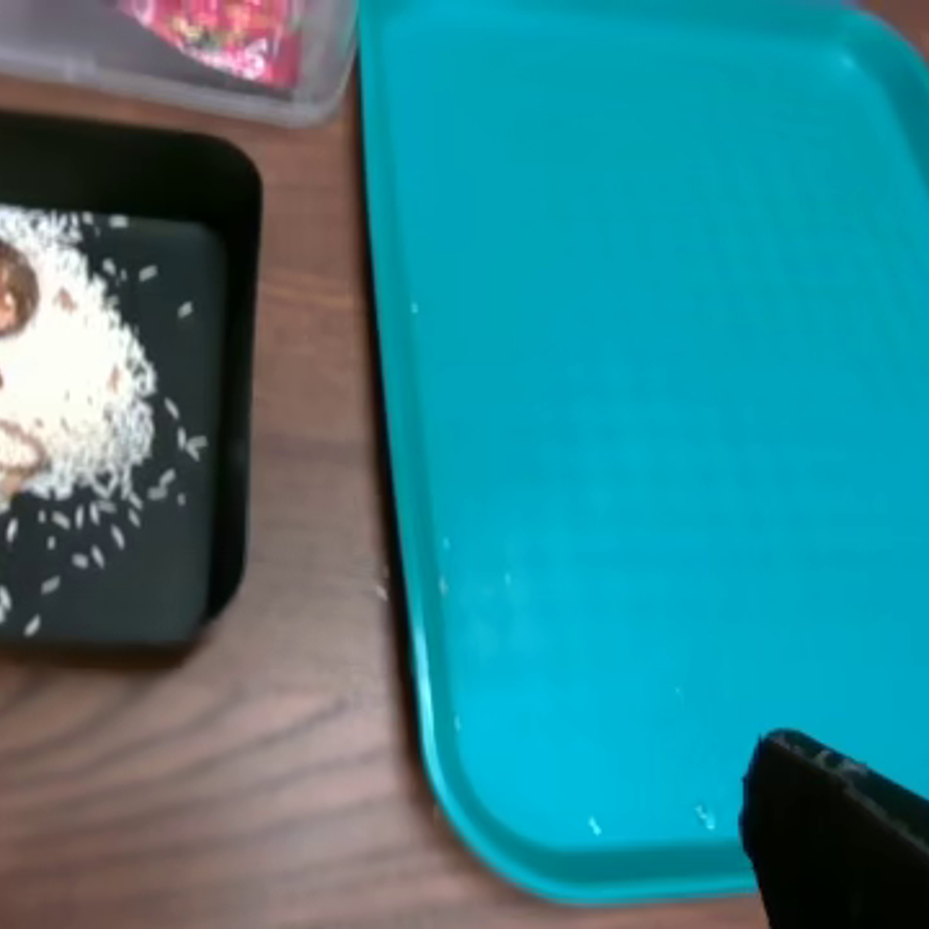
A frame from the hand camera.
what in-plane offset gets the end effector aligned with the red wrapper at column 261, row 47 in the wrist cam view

Left: 3.6 cm, then up: 7.5 cm.

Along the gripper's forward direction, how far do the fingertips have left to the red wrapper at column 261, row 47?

31.0 cm.

